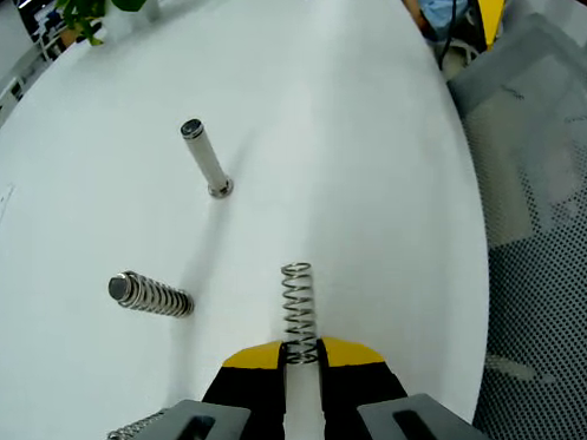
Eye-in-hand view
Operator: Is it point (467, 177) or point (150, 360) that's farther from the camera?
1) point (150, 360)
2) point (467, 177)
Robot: 2
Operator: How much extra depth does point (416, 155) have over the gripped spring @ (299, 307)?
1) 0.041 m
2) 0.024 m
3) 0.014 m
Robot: 1
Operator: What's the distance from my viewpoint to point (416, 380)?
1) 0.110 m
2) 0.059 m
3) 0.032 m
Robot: 1
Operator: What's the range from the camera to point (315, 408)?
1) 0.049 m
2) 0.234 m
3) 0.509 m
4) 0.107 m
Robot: 4
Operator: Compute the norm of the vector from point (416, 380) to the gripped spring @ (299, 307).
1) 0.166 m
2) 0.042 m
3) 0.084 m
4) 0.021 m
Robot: 3
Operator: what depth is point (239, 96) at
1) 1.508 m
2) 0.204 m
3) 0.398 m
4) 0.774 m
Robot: 2
